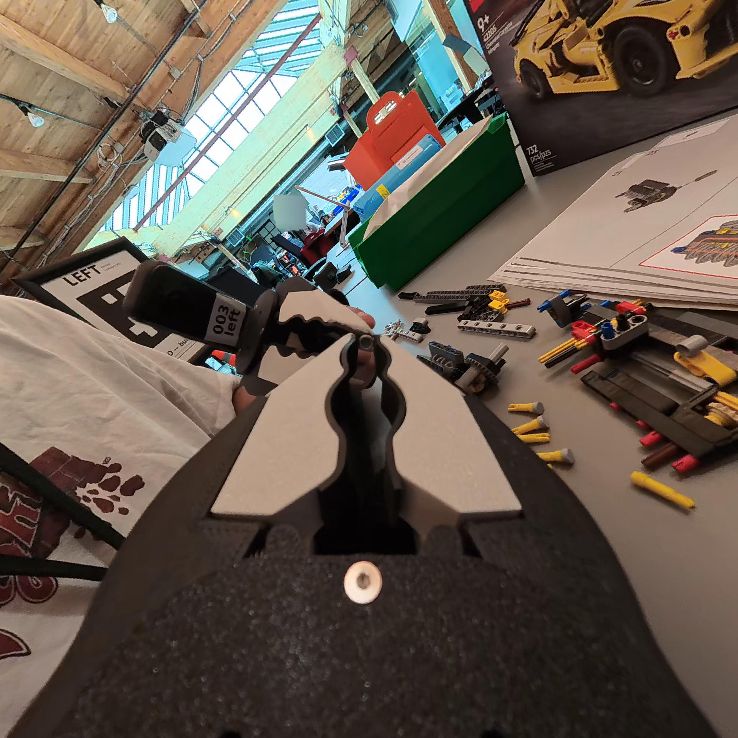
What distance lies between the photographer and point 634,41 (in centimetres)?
29.2

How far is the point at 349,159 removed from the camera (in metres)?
1.421

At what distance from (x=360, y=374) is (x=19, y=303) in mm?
328

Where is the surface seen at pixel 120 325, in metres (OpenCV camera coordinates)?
(-0.509, -0.089, 0.635)

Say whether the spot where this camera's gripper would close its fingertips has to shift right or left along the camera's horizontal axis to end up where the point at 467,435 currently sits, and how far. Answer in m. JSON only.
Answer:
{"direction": "right", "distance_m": 0.027}

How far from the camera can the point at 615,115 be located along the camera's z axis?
0.345 meters

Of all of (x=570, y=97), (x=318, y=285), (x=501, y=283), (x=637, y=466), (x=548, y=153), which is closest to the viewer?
(x=637, y=466)

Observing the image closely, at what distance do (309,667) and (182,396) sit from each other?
0.405 metres

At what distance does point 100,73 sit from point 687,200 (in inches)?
206.72

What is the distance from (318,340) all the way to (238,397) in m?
0.259

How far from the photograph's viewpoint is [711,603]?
105 mm

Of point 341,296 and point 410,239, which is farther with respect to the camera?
point 410,239

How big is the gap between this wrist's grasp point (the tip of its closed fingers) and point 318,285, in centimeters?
85.1

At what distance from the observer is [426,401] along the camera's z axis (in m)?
0.094

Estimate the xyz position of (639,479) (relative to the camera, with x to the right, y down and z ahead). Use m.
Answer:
(0.120, 0.049, 0.137)

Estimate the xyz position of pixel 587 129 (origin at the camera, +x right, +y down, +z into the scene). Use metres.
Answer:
(0.265, -0.290, 0.375)

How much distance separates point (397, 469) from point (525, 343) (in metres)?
0.218

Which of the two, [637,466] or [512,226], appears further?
[512,226]

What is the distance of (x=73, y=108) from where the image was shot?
3445 millimetres

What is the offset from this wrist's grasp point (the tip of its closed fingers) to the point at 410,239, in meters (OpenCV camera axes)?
(0.067, -0.192, 0.342)

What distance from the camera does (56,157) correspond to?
3769 millimetres

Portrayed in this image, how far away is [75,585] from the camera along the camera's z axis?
19.3 centimetres

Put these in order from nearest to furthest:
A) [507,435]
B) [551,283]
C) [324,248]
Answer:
[507,435]
[551,283]
[324,248]

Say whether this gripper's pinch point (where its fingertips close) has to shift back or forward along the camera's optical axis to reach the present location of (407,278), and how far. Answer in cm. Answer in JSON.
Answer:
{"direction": "forward", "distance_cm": 37.8}

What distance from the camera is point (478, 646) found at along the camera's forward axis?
0.141 feet

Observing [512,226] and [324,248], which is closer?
[512,226]

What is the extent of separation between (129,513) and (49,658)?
82 millimetres
